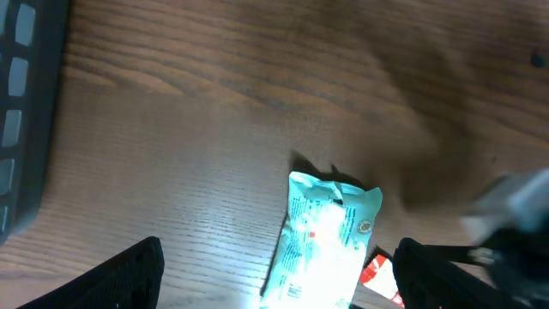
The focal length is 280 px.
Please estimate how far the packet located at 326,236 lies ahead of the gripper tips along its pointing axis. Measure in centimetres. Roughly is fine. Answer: 11 cm in the pointing direction.
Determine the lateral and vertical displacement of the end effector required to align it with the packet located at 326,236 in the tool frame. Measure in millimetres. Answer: You'd move 42 mm right and 92 mm down.
